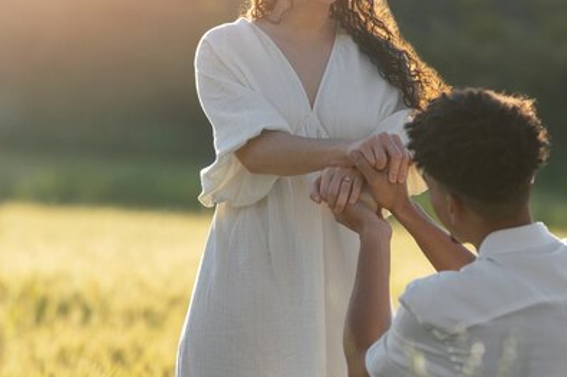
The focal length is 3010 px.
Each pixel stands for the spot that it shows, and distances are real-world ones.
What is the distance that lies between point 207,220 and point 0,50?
61.6ft

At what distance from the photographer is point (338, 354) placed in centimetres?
711

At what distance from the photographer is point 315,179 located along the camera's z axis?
6.56 metres

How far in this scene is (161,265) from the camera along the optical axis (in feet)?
61.2

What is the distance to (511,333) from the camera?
16.6 feet

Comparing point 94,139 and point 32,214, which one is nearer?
point 32,214

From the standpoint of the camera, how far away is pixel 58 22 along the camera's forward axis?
55406 mm

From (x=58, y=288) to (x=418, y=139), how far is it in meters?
9.61

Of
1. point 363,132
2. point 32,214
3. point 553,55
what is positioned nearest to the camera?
point 363,132

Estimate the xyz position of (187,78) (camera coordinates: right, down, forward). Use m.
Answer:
(-1.71, -1.97, 53.65)

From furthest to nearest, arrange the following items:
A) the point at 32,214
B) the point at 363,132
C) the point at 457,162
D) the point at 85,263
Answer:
the point at 32,214 > the point at 85,263 > the point at 363,132 > the point at 457,162

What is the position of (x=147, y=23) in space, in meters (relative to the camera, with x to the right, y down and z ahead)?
(-2.48, -3.00, 54.75)

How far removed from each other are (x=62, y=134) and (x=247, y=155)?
4859 cm

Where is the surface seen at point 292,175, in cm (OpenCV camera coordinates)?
(2, -3, 683)

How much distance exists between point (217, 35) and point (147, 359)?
3892 mm

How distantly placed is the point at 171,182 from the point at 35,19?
11682 mm

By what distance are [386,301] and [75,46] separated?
163ft

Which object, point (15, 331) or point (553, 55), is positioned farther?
point (553, 55)

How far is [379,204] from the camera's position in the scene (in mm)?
6455

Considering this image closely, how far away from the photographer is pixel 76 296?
14475 mm

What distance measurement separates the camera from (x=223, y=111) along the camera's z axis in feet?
22.5

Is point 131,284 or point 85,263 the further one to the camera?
point 85,263

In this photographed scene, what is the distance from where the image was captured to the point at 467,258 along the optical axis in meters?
6.22
